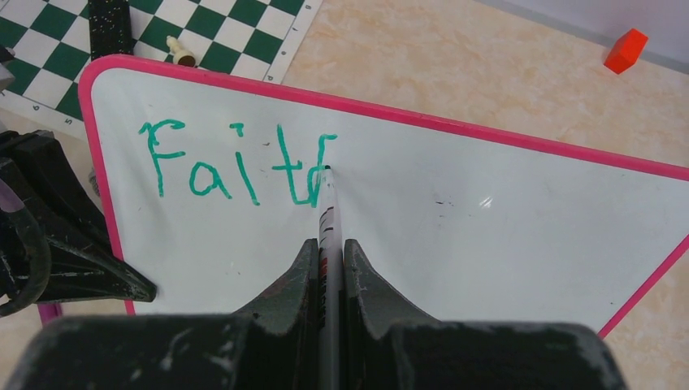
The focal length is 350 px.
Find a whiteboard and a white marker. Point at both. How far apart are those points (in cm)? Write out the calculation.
Whiteboard: pixel (515, 227), depth ≈ 20.3 cm
White marker: pixel (331, 266), depth ≈ 10.7 cm
Difference in the image plane ≈ 10.3 cm
Depth difference = 20.3 - 10.7 = 9.6 cm
Total distance = sqrt(difference in the image plane^2 + depth difference^2) = sqrt(10.3^2 + 9.6^2) = 14.1 cm
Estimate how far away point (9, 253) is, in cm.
21.0
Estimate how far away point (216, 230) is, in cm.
21.9
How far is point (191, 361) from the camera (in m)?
0.03
